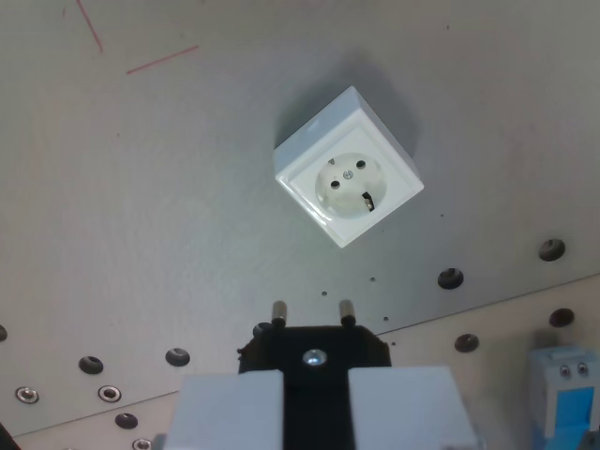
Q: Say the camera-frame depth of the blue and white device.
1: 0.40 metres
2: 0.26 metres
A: 1
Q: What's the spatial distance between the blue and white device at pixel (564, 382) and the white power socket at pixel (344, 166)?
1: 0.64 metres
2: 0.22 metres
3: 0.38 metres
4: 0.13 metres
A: 2
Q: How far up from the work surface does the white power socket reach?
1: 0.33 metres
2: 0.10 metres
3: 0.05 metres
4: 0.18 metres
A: 3
